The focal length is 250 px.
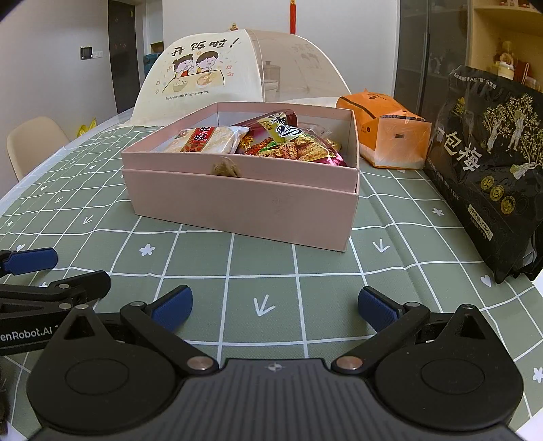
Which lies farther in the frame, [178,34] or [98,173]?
[178,34]

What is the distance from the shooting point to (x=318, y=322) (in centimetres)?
13.8

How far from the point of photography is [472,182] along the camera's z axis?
0.191 metres

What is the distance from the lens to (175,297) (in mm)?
109

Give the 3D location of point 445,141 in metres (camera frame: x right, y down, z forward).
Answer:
(0.208, -0.107, 0.244)

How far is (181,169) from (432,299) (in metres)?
0.200

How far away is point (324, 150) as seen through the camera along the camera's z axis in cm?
22.3

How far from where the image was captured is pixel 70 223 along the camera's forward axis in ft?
0.698

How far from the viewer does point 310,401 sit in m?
0.044

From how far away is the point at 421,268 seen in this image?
16.6 cm

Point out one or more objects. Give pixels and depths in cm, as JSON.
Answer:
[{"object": "black plum bag", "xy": [489, 169], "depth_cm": 16.9}, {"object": "pink box", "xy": [237, 207], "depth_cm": 18.1}]

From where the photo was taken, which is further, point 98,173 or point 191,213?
point 98,173

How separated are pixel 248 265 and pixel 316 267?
46mm

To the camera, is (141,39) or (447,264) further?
(141,39)

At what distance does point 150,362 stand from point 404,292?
0.154 metres

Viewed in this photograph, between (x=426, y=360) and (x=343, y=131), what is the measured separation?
0.303 metres

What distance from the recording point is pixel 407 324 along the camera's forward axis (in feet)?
0.233

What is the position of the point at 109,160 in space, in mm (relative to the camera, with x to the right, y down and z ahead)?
(-276, -114, 347)
